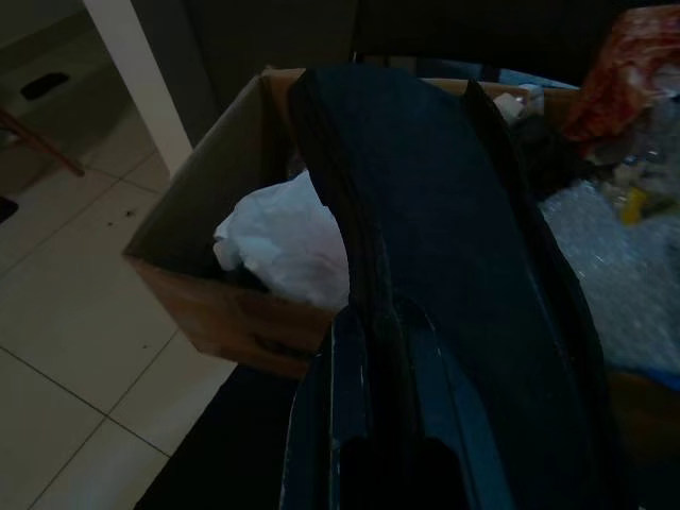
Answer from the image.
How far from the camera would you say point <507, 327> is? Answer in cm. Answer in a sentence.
Point <507, 327> is at a depth of 11.0 centimetres.
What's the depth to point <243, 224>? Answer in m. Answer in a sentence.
Measured from the camera, point <243, 224> is 0.295 metres away.
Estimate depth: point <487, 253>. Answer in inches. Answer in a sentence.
From the viewpoint of this photo, point <487, 253> is 4.7 inches away.
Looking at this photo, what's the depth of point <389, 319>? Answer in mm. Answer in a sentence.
Point <389, 319> sits 86 millimetres from the camera.
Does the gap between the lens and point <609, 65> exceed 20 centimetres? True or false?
True
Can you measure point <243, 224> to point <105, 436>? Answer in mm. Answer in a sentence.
The segment joining point <243, 224> and point <105, 436> has a length of 762 millimetres.
